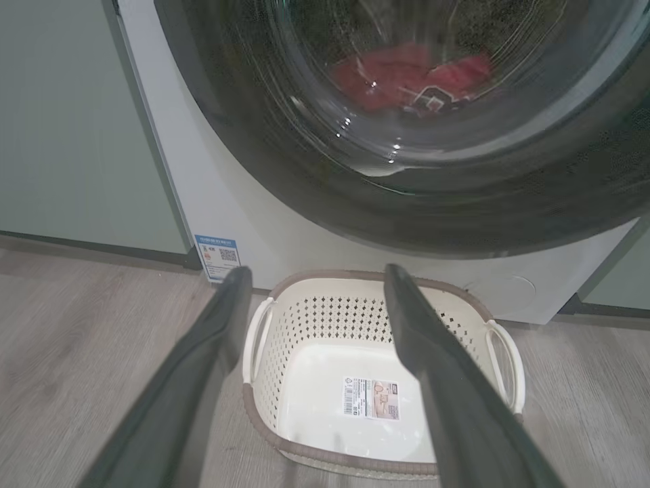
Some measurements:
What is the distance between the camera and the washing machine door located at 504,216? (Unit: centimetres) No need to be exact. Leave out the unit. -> 37
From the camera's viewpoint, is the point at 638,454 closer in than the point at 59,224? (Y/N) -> Y
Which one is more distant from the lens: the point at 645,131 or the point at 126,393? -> point at 126,393
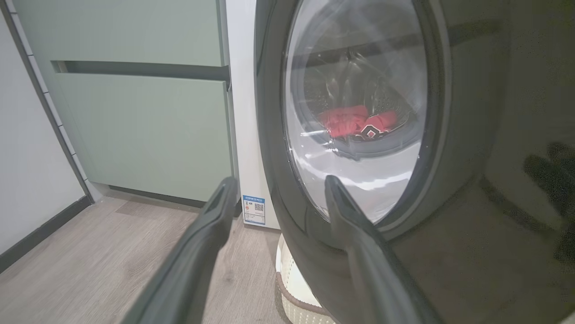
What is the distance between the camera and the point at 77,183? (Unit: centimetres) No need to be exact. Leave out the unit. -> 79
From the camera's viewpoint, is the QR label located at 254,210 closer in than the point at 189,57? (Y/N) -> N
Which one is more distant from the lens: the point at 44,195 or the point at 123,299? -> point at 44,195
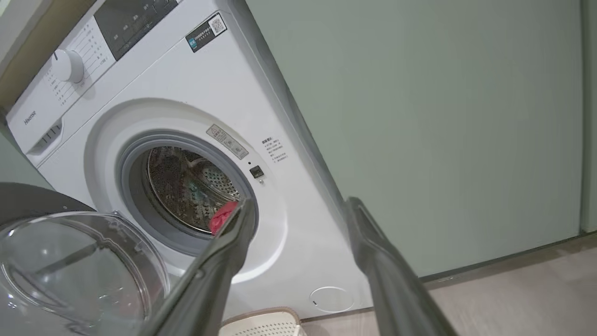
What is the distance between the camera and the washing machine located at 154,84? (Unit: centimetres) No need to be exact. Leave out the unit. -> 40
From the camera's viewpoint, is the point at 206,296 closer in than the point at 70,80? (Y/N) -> Y
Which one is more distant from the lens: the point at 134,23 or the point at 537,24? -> point at 134,23
